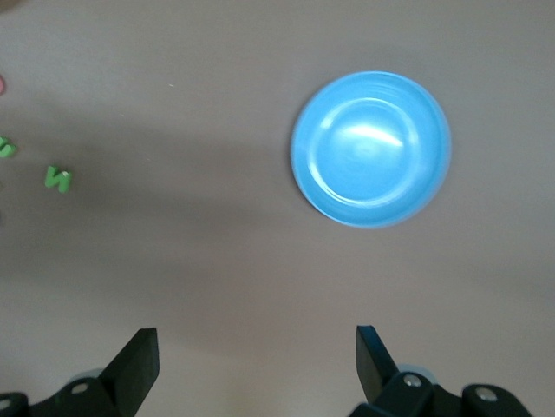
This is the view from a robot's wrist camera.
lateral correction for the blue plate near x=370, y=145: 0.13 metres right.
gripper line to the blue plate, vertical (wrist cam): 0.11 metres up.
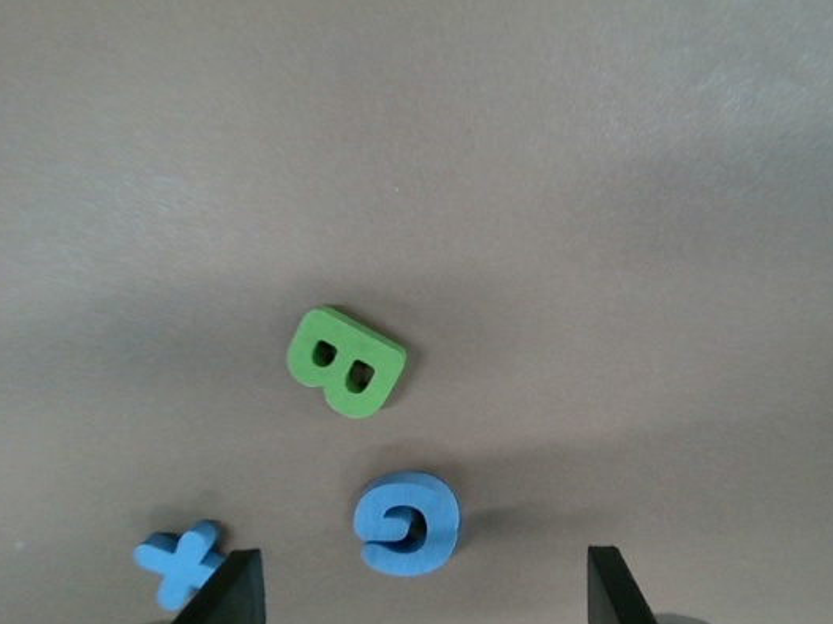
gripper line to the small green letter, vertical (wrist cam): 0.05 metres up.
